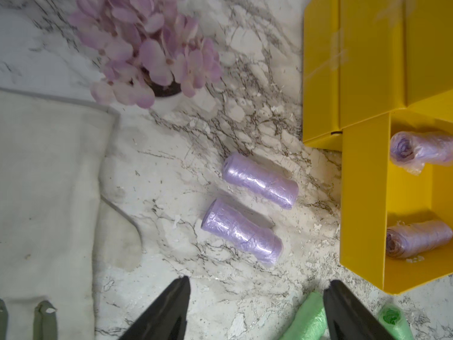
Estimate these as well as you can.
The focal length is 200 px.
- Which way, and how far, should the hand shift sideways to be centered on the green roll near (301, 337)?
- right 2.3 inches
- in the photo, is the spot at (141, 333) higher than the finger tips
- no
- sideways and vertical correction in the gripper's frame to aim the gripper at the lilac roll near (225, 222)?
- left 1.3 inches and down 2.4 inches
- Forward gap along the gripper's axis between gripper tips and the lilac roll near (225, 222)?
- 4.6 inches
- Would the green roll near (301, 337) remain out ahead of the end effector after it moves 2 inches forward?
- yes
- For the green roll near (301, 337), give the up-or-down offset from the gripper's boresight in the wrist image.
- down 8.0 inches
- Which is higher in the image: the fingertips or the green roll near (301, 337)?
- the fingertips
